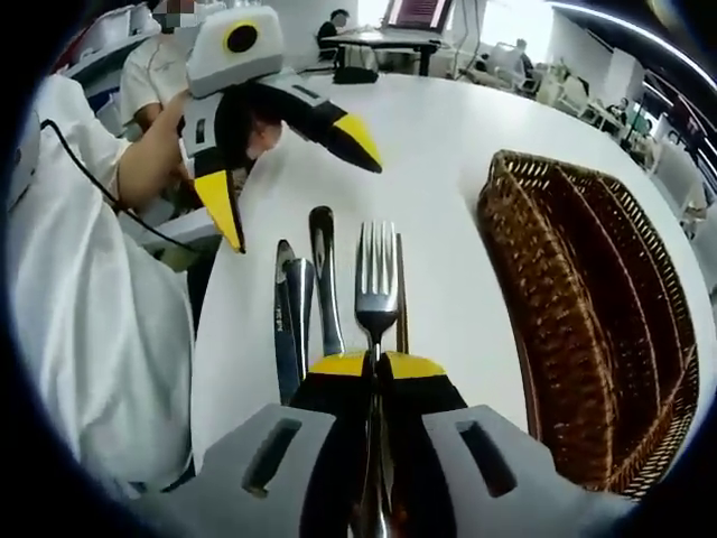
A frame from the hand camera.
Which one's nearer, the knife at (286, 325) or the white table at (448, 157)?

The knife

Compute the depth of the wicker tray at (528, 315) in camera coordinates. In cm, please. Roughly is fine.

About 13 cm

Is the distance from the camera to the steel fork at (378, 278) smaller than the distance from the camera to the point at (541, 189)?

Yes

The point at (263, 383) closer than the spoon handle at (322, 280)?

Yes

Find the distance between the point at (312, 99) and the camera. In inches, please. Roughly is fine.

About 6 in

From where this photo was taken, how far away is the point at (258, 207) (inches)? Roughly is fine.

About 7 in

